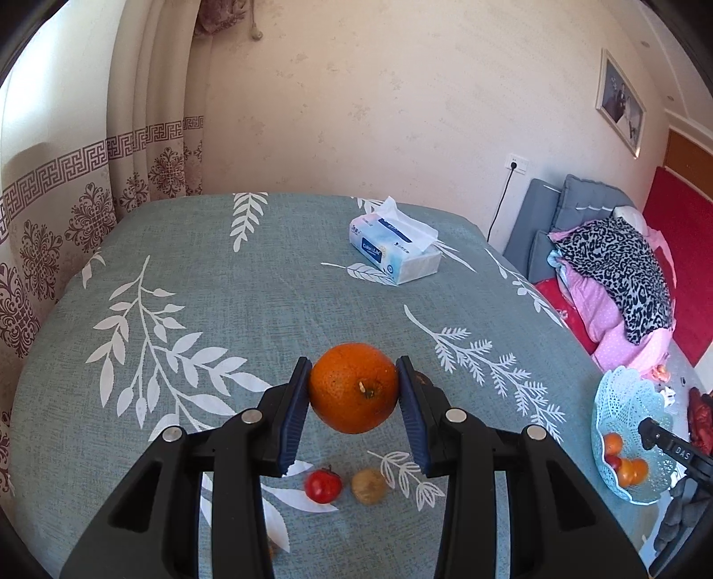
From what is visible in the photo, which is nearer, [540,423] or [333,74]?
[540,423]

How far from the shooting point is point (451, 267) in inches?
17.93

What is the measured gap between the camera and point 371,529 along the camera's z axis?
149 millimetres

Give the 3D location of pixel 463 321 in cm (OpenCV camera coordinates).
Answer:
(15.0, 3.7, 35.4)

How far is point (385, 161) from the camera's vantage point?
1094 millimetres

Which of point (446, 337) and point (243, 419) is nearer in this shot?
point (243, 419)

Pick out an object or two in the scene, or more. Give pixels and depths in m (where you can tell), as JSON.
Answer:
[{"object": "patterned curtain", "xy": [67, 187]}, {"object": "tan fruit", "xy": [368, 485], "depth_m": 0.162}, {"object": "small red fruit", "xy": [323, 485], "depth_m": 0.159}, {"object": "tissue box", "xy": [394, 251], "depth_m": 0.371}, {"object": "blue-green tablecloth", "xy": [223, 285], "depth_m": 0.318}]

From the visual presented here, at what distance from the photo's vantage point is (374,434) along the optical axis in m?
0.22

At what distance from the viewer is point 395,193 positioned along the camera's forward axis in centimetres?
120.5

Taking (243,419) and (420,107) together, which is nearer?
(243,419)

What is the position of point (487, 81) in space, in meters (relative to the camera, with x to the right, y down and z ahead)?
(0.642, -1.018, 0.895)

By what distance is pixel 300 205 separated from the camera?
18.99 inches

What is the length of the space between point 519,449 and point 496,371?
0.881 ft

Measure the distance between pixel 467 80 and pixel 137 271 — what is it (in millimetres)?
1389

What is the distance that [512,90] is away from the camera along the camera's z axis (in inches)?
36.57

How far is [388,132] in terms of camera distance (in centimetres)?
101.3

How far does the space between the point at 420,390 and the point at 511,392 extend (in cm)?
25.5

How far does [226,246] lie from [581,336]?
152.8 cm
